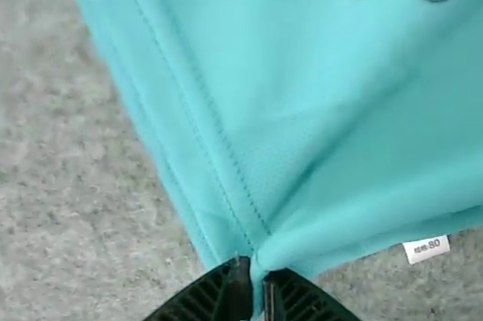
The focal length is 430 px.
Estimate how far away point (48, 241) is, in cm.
14.6
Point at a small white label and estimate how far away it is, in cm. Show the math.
Position in the image: (425, 248)
Edges: (406, 254), (449, 245)
Size in the image = sqrt((449 - 406)^2 + (254 - 245)^2) = 44 px
Actual size ≈ 1.4 cm
Depth = focal length * actual size / size in the image = 430 * 1.4 / 44 = 13.7 cm
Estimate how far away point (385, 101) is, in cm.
12.2
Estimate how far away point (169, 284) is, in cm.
15.0
